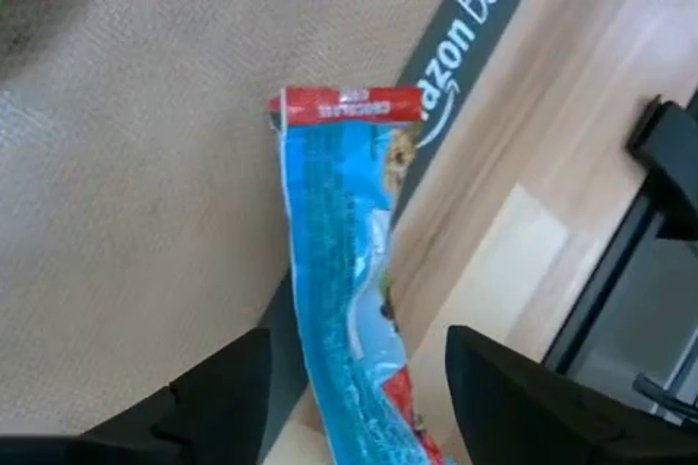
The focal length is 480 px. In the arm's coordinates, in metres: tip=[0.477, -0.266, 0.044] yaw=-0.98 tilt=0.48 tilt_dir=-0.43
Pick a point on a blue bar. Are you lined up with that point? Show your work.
Blue bar: at (351, 293)
Where the gripper would land: (326, 331)
Gap right in the image ≈ 0.006 m
Gap up in the image ≈ 0.011 m
Image right, in the arm's axes = (cos(yaw), sin(yaw)) = (cos(-0.98), sin(-0.98)) = (0.557, -0.830)
Image up, in the arm's axes = (-sin(yaw), cos(yaw)) = (0.830, 0.557)
Move = gap right × image right + gap up × image up = 0.006 × (0.557, -0.830) + 0.011 × (0.830, 0.557) = (0.012, 0.001) m
Target = tip + move = (0.477, -0.266) + (0.012, 0.001) = (0.489, -0.265) m
Distance to move = √(0.012² + 0.001²) = 0.012 m
Lined up (within 0.02 m)? 0.012 < 0.02, so yes
